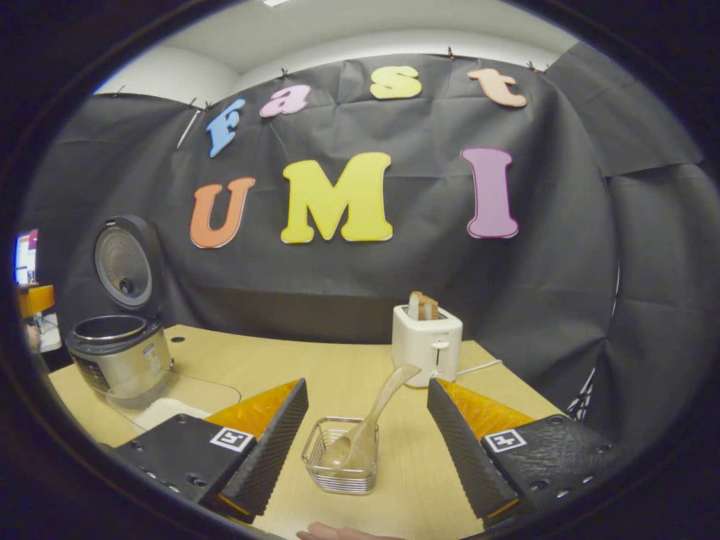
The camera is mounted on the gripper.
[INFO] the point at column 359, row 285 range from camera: 695 millimeters
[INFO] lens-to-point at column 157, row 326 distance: 353 millimeters
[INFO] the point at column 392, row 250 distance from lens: 669 millimeters
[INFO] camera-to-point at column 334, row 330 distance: 723 millimeters
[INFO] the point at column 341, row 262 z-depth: 708 millimeters
